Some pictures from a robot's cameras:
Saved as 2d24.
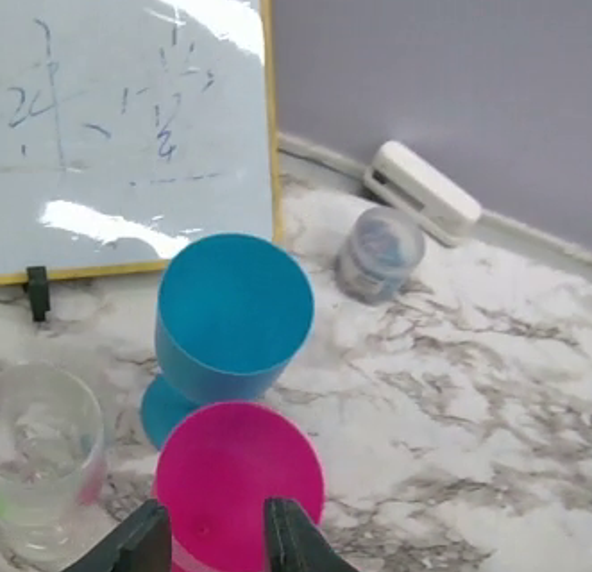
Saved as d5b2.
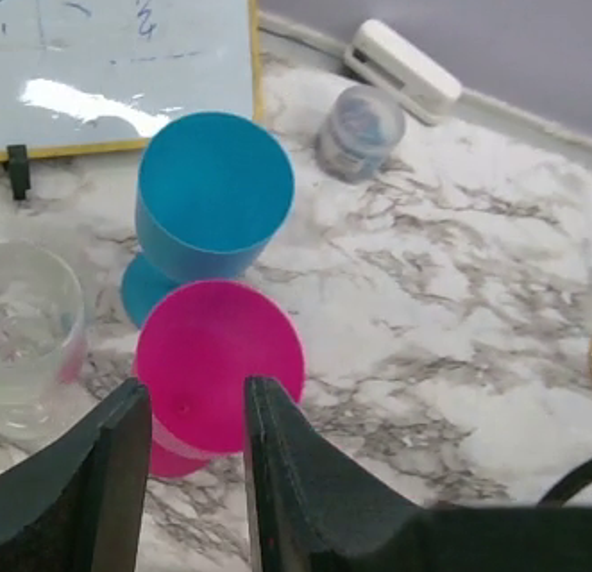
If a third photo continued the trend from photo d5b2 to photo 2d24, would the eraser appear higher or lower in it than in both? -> lower
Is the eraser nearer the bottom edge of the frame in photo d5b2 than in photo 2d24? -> no
